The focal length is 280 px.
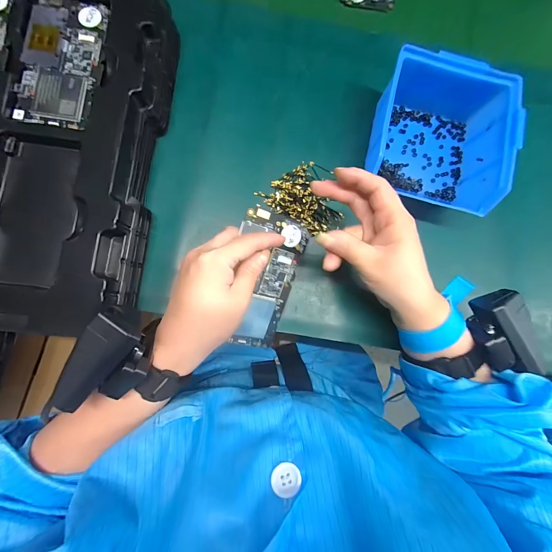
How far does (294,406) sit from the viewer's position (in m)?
0.23

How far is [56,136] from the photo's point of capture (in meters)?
0.25

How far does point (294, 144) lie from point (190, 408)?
27.7 cm

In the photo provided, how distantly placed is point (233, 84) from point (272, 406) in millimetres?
330

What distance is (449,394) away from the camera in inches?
8.83

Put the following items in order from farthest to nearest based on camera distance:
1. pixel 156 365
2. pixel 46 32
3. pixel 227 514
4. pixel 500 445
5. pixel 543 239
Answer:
pixel 543 239 > pixel 46 32 > pixel 500 445 > pixel 156 365 > pixel 227 514

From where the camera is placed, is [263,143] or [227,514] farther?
[263,143]

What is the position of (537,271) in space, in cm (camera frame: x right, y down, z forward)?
(28.7, -0.5, 30.9)

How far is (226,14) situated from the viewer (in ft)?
1.02

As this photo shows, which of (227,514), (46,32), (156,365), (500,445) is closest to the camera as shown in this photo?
(227,514)

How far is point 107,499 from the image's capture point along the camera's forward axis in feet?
0.56

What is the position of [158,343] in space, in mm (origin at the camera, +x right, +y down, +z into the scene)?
(-87, 50, 208)

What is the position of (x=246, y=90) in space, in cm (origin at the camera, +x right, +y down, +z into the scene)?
(-3.2, -20.4, 30.8)

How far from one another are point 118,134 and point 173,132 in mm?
64

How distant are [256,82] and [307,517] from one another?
1.281 ft

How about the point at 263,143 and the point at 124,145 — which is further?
the point at 263,143

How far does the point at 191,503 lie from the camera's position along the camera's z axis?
0.16 metres

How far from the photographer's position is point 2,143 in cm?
24.5

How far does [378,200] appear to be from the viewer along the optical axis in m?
0.22

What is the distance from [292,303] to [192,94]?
0.814ft

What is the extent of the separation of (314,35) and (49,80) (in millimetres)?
276

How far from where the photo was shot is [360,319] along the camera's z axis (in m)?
0.29

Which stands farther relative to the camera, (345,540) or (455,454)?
(455,454)
